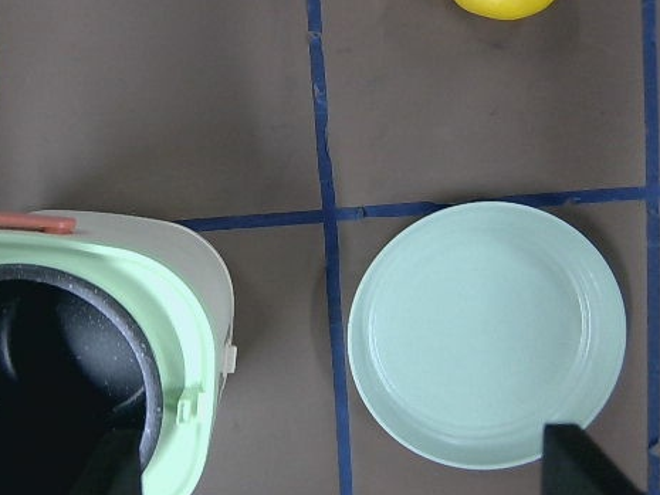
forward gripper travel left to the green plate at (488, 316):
0.330 m
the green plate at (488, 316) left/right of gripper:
right
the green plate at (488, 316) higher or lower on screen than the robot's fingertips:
higher
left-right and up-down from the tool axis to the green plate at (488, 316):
right 0.138 m, down 0.059 m
